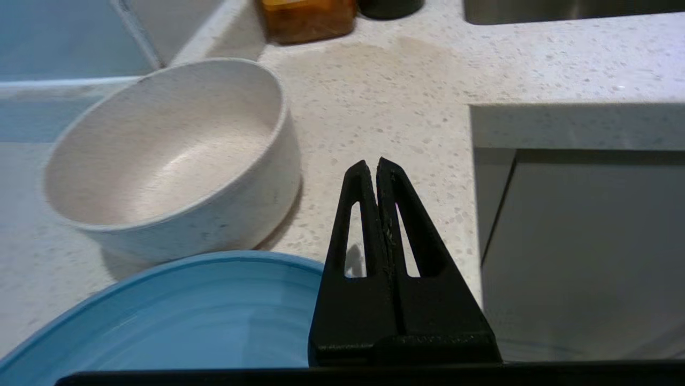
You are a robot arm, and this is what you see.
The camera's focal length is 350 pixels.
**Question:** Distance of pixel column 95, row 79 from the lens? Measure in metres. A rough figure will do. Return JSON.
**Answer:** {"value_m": 0.22}

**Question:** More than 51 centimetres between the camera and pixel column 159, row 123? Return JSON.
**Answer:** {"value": false}

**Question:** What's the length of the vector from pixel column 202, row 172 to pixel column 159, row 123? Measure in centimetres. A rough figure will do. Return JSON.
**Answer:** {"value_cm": 4}

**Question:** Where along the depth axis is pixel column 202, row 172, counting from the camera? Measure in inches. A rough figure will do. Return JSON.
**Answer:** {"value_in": 8}

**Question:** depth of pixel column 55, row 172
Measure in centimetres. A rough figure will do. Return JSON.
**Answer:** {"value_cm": 15}

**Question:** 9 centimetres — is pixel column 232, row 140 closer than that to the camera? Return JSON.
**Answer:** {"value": false}

